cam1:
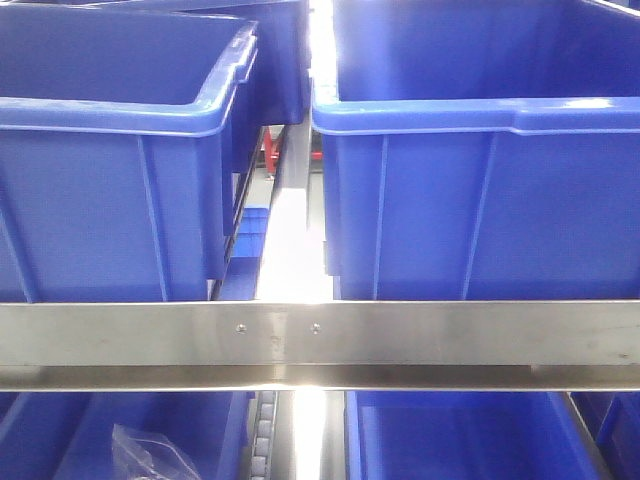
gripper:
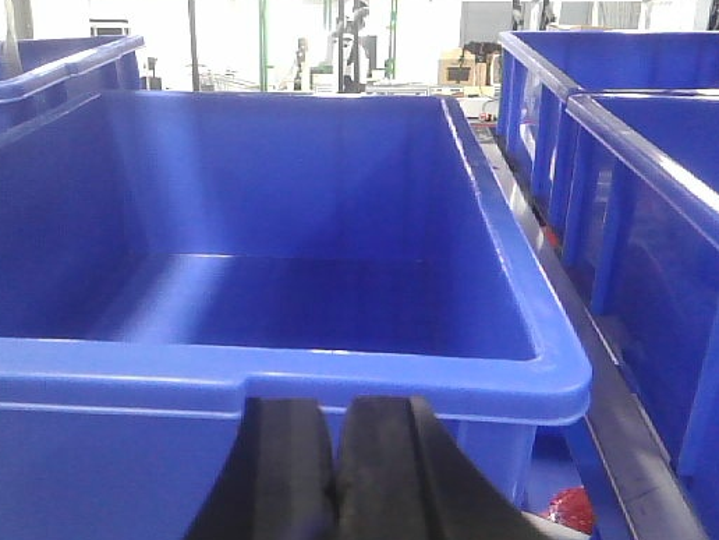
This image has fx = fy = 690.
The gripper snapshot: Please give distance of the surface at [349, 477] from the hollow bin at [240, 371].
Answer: About 14.3 cm
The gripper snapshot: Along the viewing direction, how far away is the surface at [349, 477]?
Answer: About 9.1 cm
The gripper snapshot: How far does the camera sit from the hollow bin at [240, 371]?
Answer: About 22.8 cm
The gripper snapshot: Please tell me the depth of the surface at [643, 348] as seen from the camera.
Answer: About 47.9 cm
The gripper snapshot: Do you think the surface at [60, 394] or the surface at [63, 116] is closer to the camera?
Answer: The surface at [60, 394]
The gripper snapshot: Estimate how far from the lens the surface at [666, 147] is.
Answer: About 64.6 cm
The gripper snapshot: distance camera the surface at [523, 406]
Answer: About 22.3 cm
